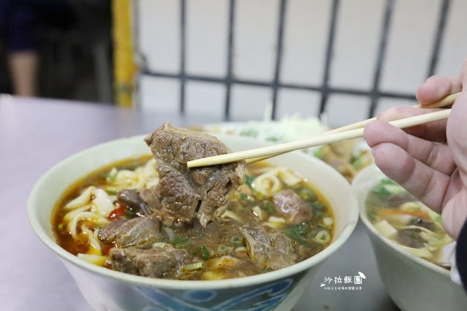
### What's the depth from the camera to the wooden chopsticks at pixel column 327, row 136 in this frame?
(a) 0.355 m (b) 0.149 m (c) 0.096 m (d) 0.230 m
(a) 0.355 m

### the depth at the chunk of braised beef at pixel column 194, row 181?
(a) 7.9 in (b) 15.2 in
(b) 15.2 in

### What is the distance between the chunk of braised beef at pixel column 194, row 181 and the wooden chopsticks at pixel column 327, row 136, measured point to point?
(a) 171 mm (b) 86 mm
(b) 86 mm

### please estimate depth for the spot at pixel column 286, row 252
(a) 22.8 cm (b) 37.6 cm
(b) 37.6 cm

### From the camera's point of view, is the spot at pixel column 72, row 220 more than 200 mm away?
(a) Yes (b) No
(a) Yes

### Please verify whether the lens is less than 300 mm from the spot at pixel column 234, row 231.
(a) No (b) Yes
(a) No

